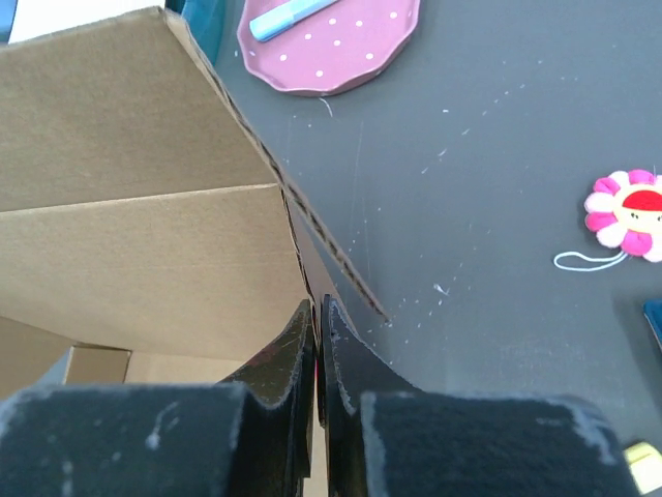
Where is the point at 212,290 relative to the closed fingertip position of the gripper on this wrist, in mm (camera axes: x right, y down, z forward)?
(-56, -1, 57)

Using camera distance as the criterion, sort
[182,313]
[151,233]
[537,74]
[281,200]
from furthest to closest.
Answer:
[537,74], [182,313], [151,233], [281,200]

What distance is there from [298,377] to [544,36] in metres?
0.406

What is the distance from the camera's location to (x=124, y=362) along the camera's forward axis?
1.220 ft

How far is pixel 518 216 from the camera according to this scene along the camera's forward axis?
0.323m

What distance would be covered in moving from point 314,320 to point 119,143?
0.242ft

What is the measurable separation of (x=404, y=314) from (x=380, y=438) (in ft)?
0.992

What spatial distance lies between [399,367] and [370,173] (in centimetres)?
17.1

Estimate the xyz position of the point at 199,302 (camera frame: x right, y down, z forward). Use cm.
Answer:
(-7.3, 2.8, 22.6)

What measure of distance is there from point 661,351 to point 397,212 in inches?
8.30

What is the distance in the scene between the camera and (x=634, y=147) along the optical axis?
0.313 meters

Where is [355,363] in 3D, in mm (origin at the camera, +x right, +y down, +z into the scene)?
(5, 24, 88)

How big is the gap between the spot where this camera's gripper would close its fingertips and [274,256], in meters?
0.029

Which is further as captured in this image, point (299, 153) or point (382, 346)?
point (299, 153)

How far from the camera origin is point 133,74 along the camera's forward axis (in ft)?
0.283

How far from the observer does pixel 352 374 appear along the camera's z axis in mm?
82

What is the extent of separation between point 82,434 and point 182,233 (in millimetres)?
128

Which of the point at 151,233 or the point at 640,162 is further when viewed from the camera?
the point at 640,162

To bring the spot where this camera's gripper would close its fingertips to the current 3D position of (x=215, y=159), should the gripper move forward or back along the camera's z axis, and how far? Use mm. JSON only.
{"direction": "back", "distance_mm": 38}

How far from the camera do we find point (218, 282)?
194 mm

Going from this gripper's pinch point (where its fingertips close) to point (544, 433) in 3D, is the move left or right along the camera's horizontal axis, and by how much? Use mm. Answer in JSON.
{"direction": "right", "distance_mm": 20}

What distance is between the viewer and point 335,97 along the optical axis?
404 mm

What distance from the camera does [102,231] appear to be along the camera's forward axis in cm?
15.8

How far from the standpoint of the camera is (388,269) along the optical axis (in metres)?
0.341

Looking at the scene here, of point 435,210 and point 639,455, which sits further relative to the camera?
point 435,210

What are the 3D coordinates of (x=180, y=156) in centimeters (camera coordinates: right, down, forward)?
(-4.1, -2.6, 11.1)

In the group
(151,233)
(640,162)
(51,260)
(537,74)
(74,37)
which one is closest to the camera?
(74,37)
